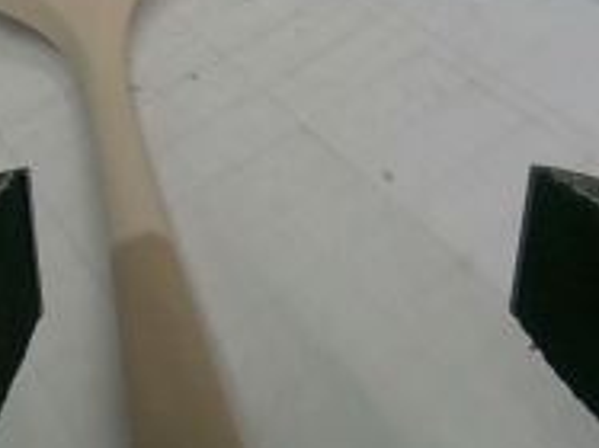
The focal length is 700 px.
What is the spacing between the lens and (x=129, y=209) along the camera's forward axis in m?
0.177

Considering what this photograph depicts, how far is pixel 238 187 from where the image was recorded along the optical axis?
7.29 inches

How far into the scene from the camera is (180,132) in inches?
7.76

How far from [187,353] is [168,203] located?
1.79 inches

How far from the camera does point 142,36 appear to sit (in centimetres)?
22.2

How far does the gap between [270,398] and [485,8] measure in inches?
5.65

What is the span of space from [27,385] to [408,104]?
126mm

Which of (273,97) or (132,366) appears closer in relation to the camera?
(132,366)

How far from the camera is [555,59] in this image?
0.692ft

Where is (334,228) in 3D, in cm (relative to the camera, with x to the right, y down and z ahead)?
(0.8, 0.1, 17.7)

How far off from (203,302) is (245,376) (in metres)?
0.021

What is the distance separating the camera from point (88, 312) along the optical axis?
164 mm

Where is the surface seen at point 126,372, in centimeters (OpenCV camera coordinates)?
(-3.8, 3.3, 15.3)

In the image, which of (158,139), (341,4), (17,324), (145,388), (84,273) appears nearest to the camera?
(17,324)

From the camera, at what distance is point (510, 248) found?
0.174 metres

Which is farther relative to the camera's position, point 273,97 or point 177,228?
point 273,97

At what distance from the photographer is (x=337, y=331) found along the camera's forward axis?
0.161 metres

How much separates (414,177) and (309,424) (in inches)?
2.80

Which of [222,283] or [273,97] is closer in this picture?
[222,283]

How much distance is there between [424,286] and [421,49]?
0.082 metres

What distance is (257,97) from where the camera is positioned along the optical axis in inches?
8.05

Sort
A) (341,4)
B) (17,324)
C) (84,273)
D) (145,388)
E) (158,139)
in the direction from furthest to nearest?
(341,4) > (158,139) > (84,273) > (145,388) > (17,324)

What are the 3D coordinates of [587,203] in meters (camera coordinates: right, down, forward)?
(0.036, -0.003, 0.092)
